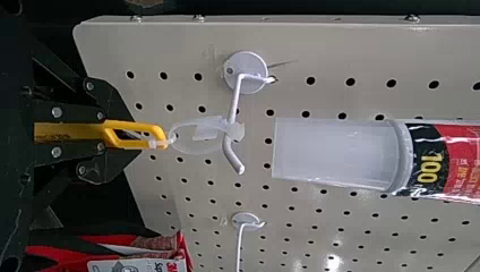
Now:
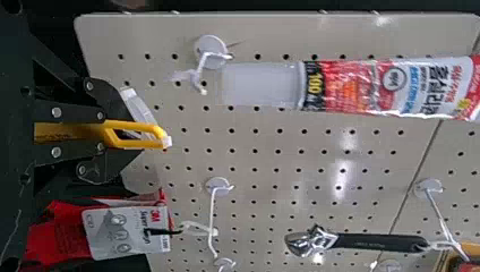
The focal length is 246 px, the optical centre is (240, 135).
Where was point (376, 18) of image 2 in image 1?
out of view
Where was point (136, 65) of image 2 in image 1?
[150, 85]
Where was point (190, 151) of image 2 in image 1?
[215, 184]
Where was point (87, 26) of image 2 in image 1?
[87, 34]
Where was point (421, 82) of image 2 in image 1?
out of view
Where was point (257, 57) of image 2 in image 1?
[310, 81]
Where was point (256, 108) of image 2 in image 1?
hidden
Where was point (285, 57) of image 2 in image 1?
[350, 82]
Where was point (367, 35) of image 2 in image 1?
out of view
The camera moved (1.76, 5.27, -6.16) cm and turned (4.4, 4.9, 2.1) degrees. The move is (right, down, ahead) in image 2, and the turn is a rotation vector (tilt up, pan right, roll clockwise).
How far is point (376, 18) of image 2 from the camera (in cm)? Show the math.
Same point in image 1: out of view, so can't triangulate
Depth by eye ≈ 23.1 cm
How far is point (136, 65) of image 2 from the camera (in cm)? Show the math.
Same point in image 1: (150, 85)
Lens distortion: small
Without the rotation = (150, 85) rotated by (-4.4, -4.9, -2.1) degrees = (125, 107)
Parallax in y = 107 - 65 = 42 px
Pixels from centre = 107 - 135 = -28 px
Depth = (focal length * move down - pixels from centre * move ahead) / parallax = (246 * 5.27 - (-28) * (-6.16)) / 42 = (1296.42 - 172.48) / 42 = 1123.94 / 42 = 26.8 cm
